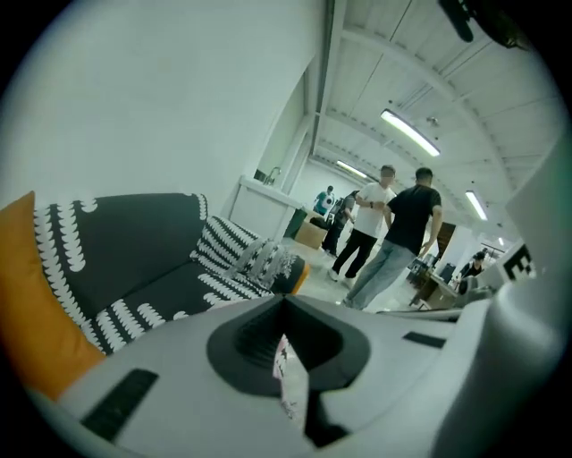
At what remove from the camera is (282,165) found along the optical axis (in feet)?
8.08

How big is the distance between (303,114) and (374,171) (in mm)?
2863

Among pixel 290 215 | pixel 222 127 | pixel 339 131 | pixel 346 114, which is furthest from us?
pixel 339 131

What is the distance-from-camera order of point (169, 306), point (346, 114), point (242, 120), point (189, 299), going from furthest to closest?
point (346, 114) > point (242, 120) > point (189, 299) > point (169, 306)

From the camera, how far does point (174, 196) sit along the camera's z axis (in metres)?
0.44

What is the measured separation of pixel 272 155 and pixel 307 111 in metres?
1.47

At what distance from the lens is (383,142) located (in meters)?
2.15

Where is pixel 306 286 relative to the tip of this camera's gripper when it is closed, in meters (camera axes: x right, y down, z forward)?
(0.222, 0.558, 1.258)

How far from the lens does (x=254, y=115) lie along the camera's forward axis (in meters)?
0.70

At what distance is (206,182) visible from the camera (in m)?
0.64

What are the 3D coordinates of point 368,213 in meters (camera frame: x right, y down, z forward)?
(1.140, -0.221, 1.649)

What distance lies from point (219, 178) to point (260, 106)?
55.2 cm

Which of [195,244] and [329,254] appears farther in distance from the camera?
[329,254]

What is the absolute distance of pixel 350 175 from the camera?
385.0 cm

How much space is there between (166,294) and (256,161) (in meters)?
1.08

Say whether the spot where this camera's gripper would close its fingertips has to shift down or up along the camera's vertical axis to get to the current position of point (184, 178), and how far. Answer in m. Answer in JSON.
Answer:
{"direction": "up", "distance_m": 0.274}

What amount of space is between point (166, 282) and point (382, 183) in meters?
2.23

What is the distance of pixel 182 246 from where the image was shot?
19.47 inches

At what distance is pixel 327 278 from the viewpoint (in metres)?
1.71

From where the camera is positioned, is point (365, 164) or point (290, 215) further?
point (365, 164)

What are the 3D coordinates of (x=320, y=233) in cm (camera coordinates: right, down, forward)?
(68.5, 8.2, 252.3)

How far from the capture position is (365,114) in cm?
181.7

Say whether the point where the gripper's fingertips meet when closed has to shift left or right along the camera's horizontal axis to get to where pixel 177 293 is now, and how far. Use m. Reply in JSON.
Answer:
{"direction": "left", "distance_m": 0.377}

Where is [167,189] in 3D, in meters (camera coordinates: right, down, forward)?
(-0.459, -0.159, 0.420)

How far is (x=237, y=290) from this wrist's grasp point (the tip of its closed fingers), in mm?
485

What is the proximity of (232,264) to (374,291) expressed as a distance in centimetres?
129.8

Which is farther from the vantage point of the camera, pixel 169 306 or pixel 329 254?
pixel 329 254
